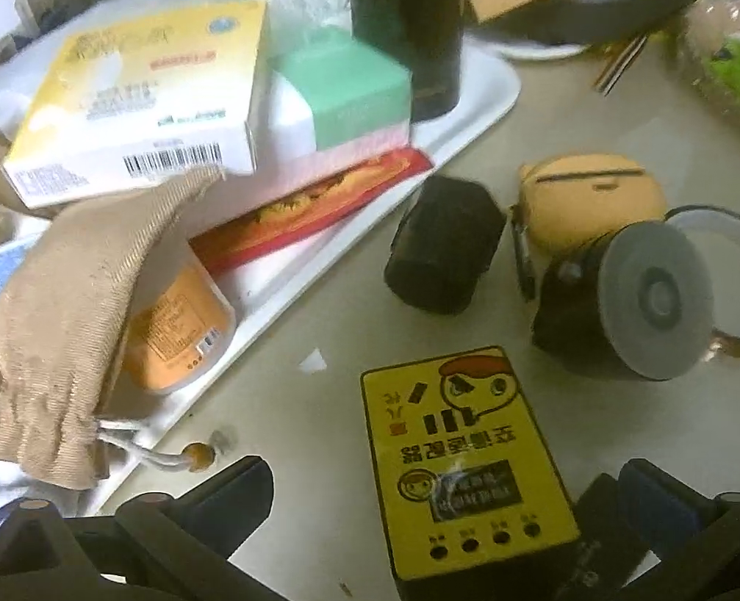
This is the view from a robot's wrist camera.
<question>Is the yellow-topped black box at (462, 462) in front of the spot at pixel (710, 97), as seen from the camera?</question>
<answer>Yes</answer>
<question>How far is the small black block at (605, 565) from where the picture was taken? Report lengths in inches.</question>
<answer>6.1 inches</answer>
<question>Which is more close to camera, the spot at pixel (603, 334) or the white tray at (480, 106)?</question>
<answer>The spot at pixel (603, 334)</answer>
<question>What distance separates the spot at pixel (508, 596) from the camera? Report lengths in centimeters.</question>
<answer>13.8 centimeters</answer>
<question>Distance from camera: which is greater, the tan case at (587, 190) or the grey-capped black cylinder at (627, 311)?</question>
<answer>The tan case</answer>
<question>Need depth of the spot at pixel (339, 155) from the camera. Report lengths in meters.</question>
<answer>0.265 meters</answer>
